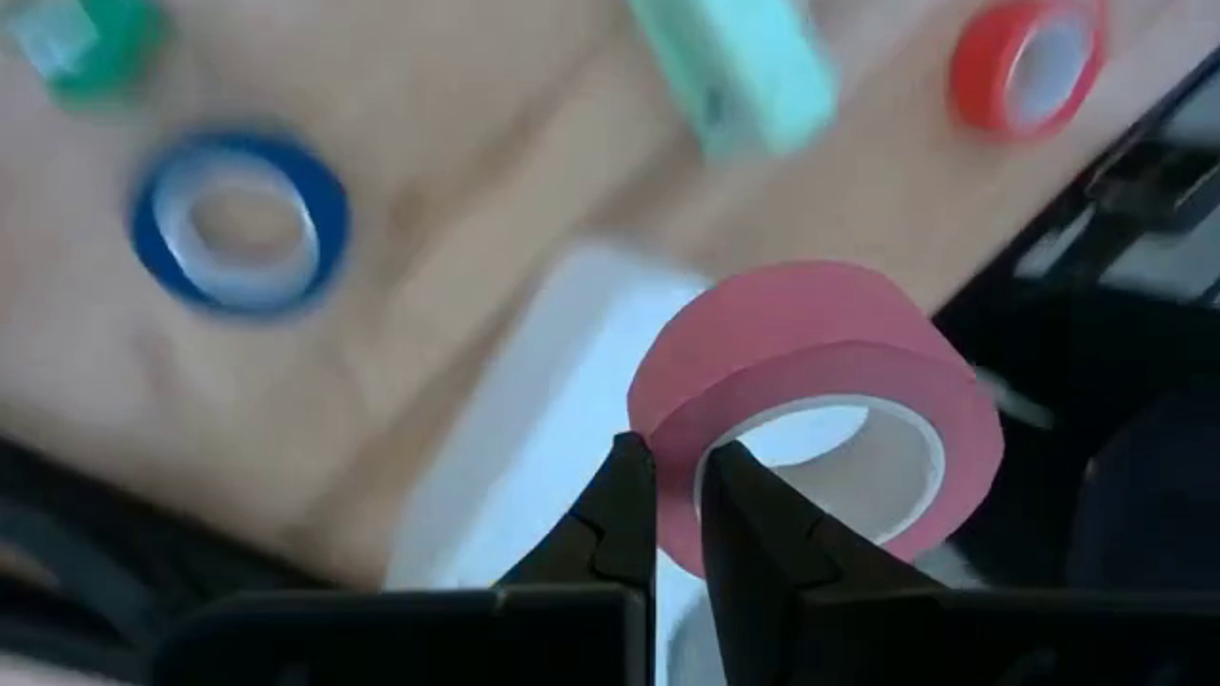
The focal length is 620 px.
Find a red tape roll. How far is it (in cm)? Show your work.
Location: (1032, 46)
Opposite edges: (952, 70), (1100, 70)
Size in pixels = 1100 − 952 = 148 px
Physical size ≈ 6.7 cm
Distance = focal length × physical size / size in pixels = 620 × 6.7 / 148 = 28.1 cm
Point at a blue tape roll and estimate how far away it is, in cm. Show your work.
Location: (252, 292)
Opposite edges: (230, 313), (250, 134)
Size in pixels = √((250 − 230)² + (313 − 134)²) = 180 px
Physical size ≈ 6.4 cm
Distance = focal length × physical size / size in pixels = 620 × 6.4 / 180 = 22.0 cm
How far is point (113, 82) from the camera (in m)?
0.185
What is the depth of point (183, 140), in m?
0.198
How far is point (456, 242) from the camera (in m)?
0.241
